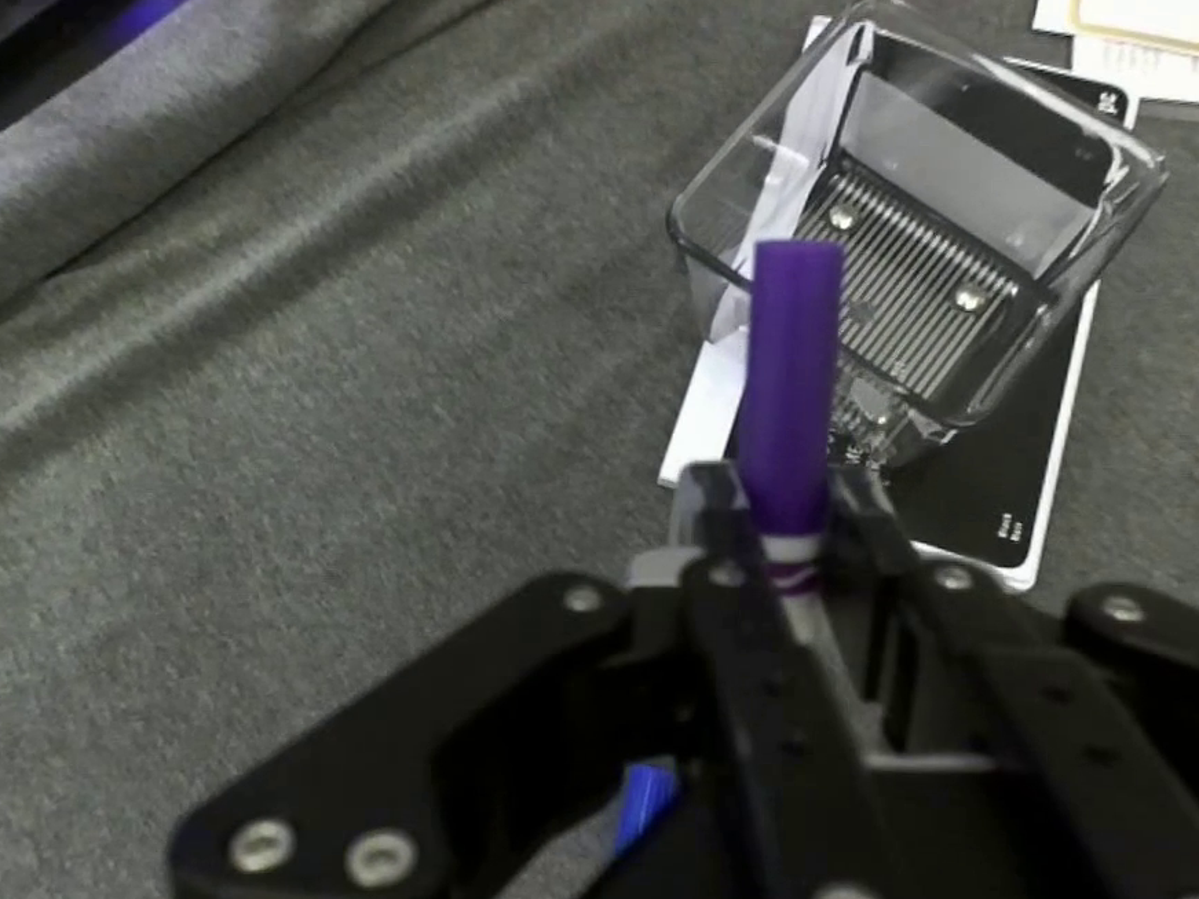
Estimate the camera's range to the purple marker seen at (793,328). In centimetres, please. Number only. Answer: 15.3
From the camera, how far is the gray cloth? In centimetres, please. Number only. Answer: 37.4
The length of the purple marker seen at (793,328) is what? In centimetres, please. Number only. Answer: 5.0
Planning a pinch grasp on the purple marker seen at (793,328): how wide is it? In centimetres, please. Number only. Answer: 1.4
